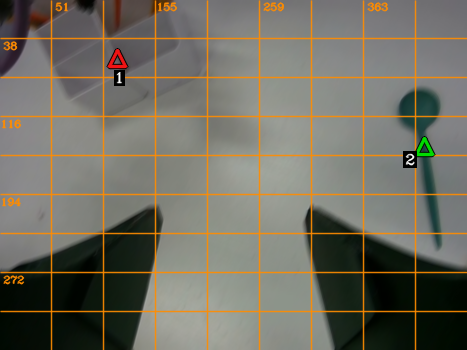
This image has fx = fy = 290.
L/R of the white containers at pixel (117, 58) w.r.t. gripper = Left.
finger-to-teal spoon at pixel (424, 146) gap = 11 inches.
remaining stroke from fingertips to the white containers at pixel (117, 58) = 12 inches.
